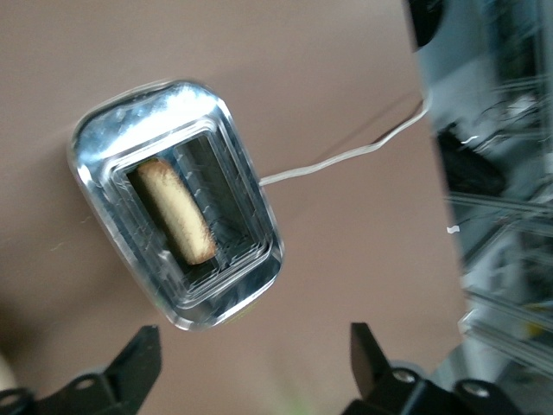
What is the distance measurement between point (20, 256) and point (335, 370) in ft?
1.994

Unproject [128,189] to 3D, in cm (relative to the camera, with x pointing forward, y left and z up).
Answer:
(30.3, 13.7, 1.7)

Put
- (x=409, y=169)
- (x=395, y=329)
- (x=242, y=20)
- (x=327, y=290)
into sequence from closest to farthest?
(x=242, y=20) → (x=327, y=290) → (x=409, y=169) → (x=395, y=329)

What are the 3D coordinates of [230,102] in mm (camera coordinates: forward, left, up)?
(512, 74, 163)

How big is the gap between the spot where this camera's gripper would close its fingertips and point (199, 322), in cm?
21.1

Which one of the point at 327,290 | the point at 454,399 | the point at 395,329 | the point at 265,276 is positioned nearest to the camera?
the point at 454,399

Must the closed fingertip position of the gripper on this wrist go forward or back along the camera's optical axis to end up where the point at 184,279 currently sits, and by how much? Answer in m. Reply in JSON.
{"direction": "forward", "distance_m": 0.186}

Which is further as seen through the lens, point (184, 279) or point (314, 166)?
point (314, 166)

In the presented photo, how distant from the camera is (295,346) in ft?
2.138

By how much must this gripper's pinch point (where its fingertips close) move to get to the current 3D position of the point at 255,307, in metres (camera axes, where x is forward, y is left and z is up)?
(0.431, 0.031, -0.115)

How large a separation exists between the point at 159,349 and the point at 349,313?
609 millimetres

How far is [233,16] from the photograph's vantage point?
1.620 feet

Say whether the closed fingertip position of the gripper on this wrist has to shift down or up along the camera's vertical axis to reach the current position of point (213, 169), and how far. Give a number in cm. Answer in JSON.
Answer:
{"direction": "up", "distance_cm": 10.2}

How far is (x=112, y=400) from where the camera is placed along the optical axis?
9.3cm

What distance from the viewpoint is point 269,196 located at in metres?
0.570

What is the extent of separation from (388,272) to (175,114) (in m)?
0.592

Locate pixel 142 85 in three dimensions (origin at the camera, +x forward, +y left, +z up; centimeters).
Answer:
(45.2, 18.6, 16.8)

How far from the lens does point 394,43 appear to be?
0.640 meters

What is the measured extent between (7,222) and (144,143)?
0.253 metres

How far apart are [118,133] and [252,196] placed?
0.477 ft

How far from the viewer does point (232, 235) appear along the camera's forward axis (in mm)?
410

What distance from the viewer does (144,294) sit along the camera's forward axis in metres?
0.500

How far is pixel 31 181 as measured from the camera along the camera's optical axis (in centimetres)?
41.3

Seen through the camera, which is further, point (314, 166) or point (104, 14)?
point (314, 166)

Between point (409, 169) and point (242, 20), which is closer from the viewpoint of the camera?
point (242, 20)

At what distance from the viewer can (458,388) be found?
3.87 inches

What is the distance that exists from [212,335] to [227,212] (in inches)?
10.51
